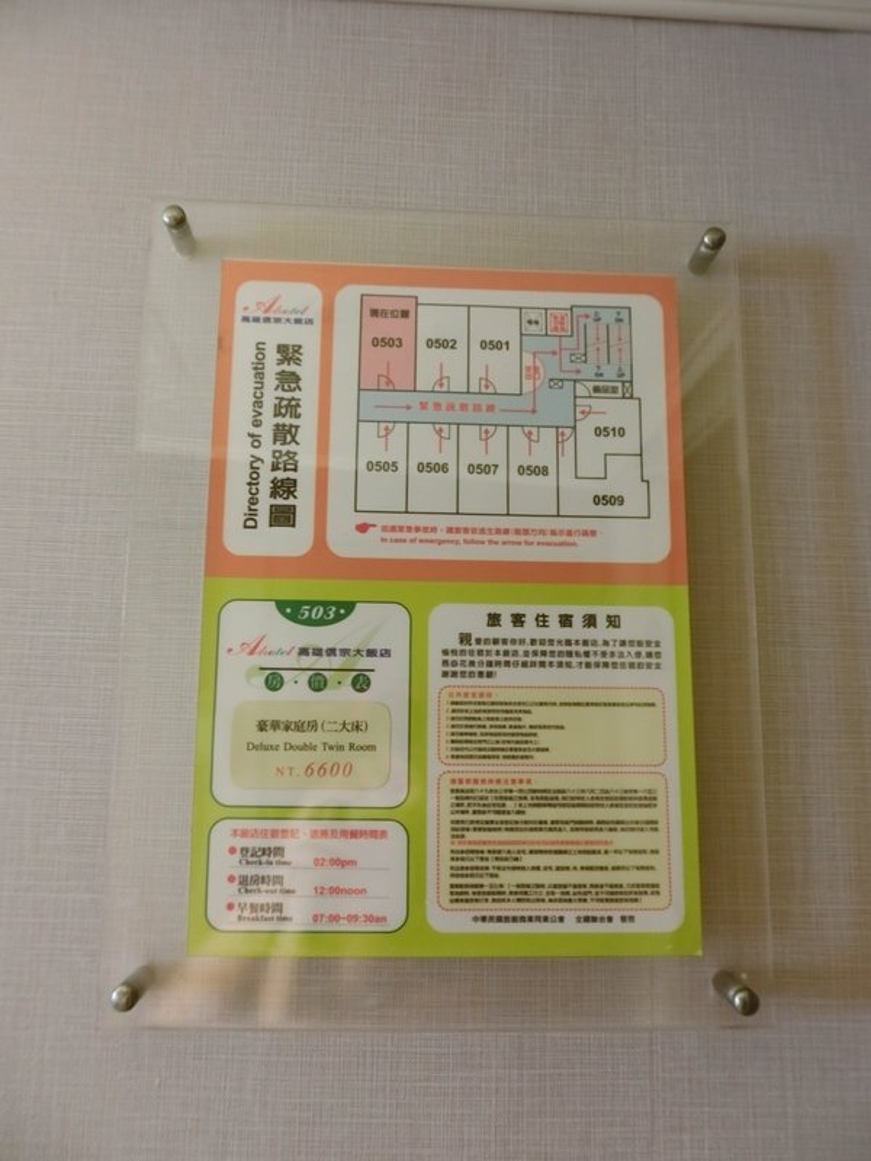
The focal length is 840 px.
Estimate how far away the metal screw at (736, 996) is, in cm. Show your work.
Endpoints: (715, 972), (758, 1013)
True size ≈ 2.5 cm
Apparent size = √((758 - 715)² + (1013 - 972)²) = 59 px
Distance = focal length · true size / apparent size = 840 · 2.5 / 59 = 35.6 cm
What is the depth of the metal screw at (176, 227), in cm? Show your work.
Endpoints: (169, 204), (187, 256)
True size ≈ 2.6 cm
Apparent size = √((187 - 169)² + (256 - 204)²) = 55 px
Distance = focal length · true size / apparent size = 840 · 2.6 / 55 = 39.7 cm
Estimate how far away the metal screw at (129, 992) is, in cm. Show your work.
Endpoints: (150, 965), (114, 1011)
True size ≈ 2.4 cm
Apparent size = √((150 - 114)² + (1011 - 965)²) = 58 px
Distance = focal length · true size / apparent size = 840 · 2.4 / 58 = 34.8 cm
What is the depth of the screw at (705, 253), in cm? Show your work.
Endpoints: (721, 227), (693, 274)
True size ≈ 2.7 cm
Apparent size = √((721 - 693)² + (274 - 227)²) = 55 px
Distance = focal length · true size / apparent size = 840 · 2.7 / 55 = 41.2 cm
